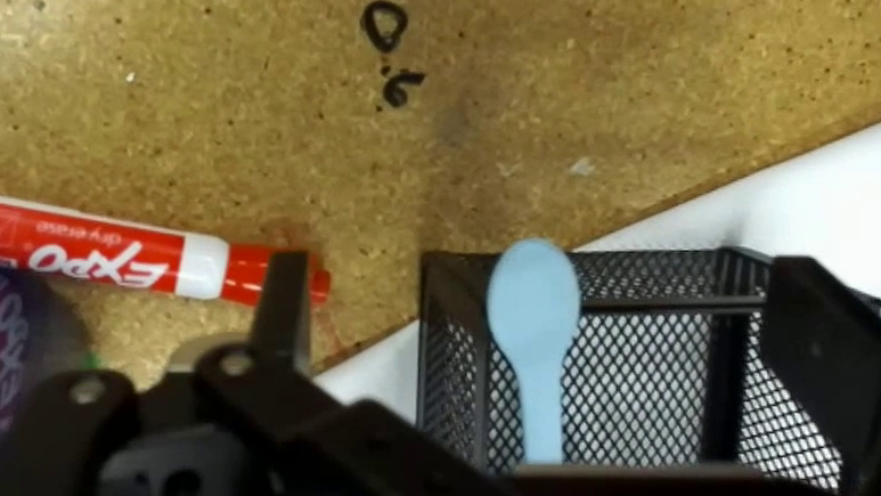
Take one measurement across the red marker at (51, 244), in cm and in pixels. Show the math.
Physical size ≈ 1.6 cm
Edges: (47, 273), (58, 207)
Size in pixels = √((58 - 47)² + (273 - 207)²) = 67 px
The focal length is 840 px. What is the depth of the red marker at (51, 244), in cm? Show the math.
Depth = focal length · physical size / size in pixels = 840 · 1.6 / 67 = 20.1 cm
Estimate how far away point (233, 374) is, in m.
0.112
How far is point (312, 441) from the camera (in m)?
0.091
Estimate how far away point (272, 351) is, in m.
0.122
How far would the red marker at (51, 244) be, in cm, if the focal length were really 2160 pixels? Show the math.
Depth = focal length · physical size / size in pixels = 2160 · 1.6 / 67 = 51.6 cm
